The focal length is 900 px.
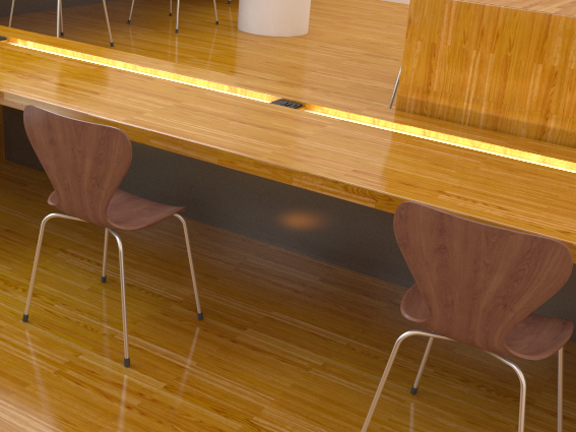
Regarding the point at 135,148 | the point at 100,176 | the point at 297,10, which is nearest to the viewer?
the point at 100,176

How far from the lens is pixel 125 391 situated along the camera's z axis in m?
2.43

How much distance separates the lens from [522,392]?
200 cm

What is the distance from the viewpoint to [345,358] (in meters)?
2.70

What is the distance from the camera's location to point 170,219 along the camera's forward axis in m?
3.58

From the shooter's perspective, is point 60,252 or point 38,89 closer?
point 38,89

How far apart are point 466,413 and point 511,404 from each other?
0.49 feet

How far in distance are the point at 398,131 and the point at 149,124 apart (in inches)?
31.1

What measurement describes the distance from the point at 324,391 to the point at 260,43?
2974 millimetres

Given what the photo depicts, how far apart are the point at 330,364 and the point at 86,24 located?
3.28 m

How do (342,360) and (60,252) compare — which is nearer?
(342,360)

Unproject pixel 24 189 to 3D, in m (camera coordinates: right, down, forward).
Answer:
(-1.11, -0.11, 3.75)

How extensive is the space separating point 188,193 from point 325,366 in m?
1.18

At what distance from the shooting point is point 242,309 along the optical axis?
9.60ft

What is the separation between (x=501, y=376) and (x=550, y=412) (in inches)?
7.7

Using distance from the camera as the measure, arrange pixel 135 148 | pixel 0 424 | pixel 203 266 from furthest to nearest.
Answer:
pixel 135 148, pixel 203 266, pixel 0 424

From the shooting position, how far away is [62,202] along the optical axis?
2.54 metres

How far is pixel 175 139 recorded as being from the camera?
2.59 meters

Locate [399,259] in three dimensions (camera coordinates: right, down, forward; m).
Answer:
(0.39, 0.15, 3.16)

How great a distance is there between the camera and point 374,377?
2.61m

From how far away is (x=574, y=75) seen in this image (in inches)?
108

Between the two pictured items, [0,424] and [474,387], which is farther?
[474,387]

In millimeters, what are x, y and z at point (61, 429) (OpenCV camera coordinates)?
(-575, 542, 2242)
